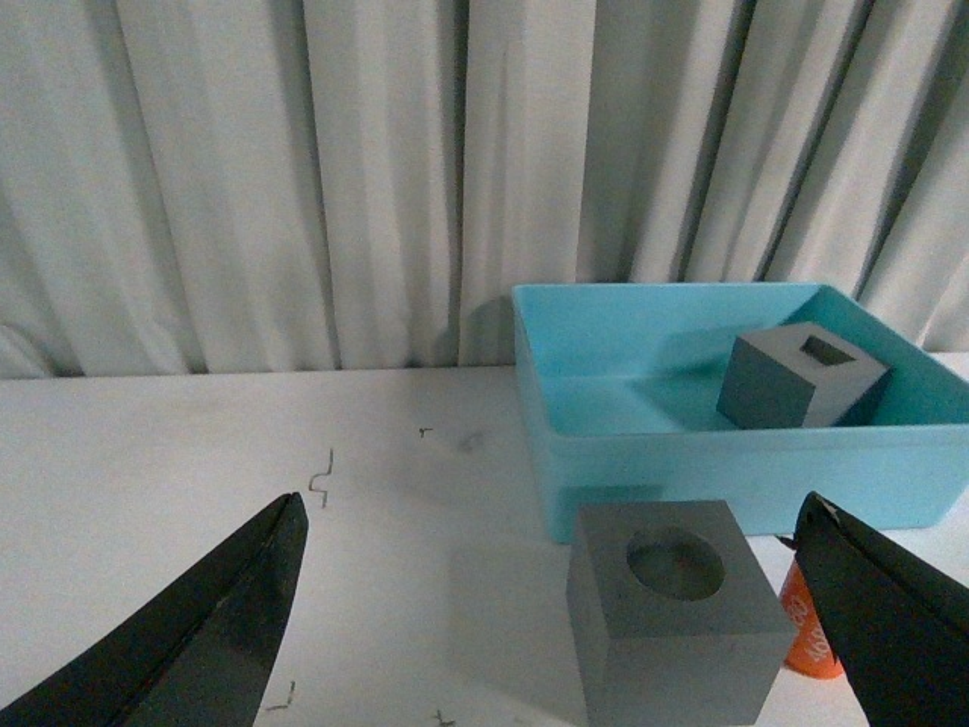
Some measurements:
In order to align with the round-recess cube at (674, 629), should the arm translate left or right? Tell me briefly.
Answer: Right for the round-recess cube at (674, 629).
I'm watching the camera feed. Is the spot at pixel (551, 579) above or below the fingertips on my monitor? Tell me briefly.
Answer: The spot at pixel (551, 579) appears below the fingertips in the image.
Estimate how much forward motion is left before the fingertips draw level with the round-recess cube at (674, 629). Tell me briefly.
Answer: 10.7 cm.
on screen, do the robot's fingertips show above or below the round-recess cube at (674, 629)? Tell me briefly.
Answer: In the 2D image, the robot's fingertips are above the round-recess cube at (674, 629).
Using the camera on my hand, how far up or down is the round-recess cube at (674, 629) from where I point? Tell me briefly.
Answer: Around 17.6 cm down, I think.
